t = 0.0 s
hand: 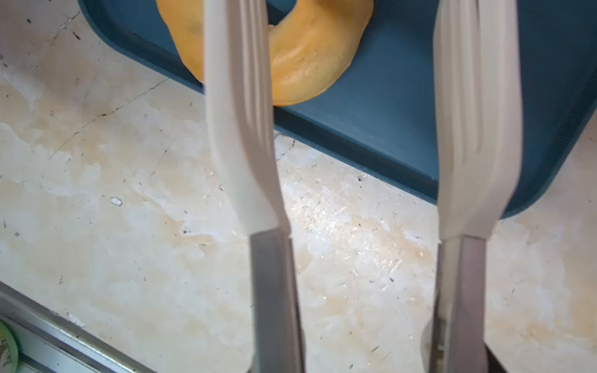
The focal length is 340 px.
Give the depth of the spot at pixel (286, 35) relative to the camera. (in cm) about 15.6 centimetres
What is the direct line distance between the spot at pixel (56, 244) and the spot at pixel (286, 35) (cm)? about 22.4 centimetres
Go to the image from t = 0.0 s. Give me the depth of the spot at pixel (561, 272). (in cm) about 17.0 centimetres
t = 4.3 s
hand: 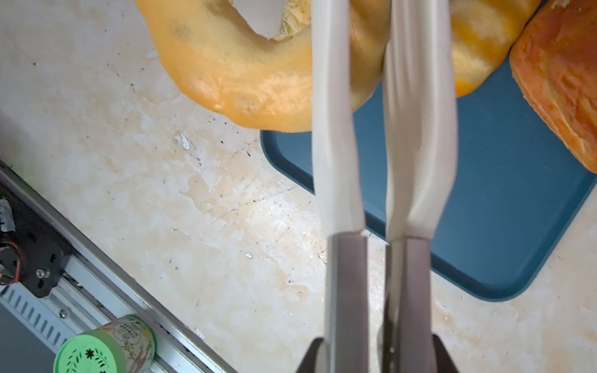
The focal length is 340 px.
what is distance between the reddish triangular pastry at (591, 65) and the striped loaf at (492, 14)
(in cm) about 7.3 centimetres
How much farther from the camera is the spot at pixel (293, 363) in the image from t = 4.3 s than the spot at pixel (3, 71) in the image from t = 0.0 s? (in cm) 11.0 centimetres
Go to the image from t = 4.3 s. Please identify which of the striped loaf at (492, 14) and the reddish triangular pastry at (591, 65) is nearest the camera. the reddish triangular pastry
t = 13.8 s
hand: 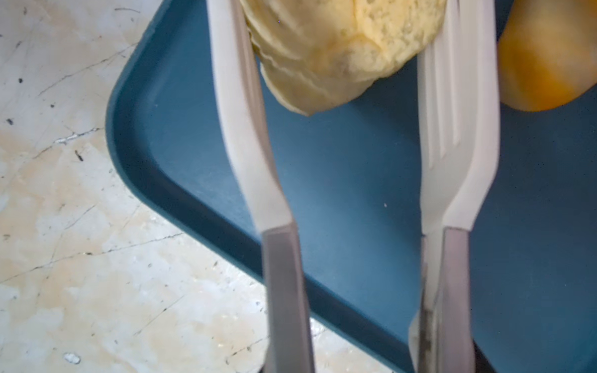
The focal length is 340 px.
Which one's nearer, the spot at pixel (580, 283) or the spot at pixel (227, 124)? the spot at pixel (227, 124)
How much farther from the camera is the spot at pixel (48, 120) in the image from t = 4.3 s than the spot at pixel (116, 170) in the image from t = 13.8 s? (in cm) 28.1 centimetres
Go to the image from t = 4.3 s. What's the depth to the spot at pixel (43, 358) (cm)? about 48.3 centimetres
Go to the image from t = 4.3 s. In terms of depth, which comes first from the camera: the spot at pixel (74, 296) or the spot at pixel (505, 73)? the spot at pixel (505, 73)
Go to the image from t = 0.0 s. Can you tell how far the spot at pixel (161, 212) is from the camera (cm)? about 24.4 centimetres
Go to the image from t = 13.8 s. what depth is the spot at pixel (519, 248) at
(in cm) about 15.3 centimetres
